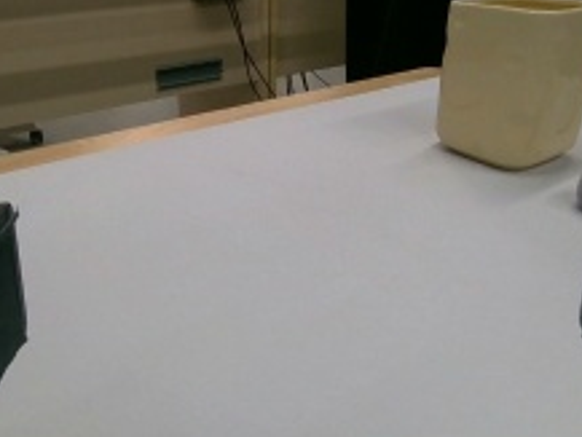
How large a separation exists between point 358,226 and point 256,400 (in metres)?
0.15

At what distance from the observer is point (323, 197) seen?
380 millimetres

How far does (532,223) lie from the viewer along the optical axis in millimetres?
354

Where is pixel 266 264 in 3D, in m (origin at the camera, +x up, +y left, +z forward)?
(-0.024, 0.013, 0.306)

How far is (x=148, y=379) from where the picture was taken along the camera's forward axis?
22.9cm

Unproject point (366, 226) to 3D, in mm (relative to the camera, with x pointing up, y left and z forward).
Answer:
(-4, -43, 346)

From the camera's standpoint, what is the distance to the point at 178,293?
281mm

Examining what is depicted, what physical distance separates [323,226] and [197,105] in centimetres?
174.6

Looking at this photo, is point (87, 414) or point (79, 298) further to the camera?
point (79, 298)

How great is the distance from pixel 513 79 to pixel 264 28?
1423 millimetres

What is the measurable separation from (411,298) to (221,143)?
235mm

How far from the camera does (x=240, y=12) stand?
1639mm

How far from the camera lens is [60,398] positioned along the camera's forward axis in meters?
0.22

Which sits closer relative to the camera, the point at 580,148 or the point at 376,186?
the point at 376,186

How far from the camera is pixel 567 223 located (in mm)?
355

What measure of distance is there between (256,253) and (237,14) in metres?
1.44

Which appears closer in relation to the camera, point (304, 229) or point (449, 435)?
point (449, 435)

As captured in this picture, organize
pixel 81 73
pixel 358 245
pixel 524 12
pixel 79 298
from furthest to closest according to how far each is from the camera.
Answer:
pixel 81 73
pixel 524 12
pixel 358 245
pixel 79 298

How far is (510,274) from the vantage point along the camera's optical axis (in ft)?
1.00

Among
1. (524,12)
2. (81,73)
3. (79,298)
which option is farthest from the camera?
(81,73)

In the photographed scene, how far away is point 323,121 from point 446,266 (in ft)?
0.79

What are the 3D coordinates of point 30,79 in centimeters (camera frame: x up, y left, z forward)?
(34.3, 64.1, 136.5)

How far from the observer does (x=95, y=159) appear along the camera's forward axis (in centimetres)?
42.7
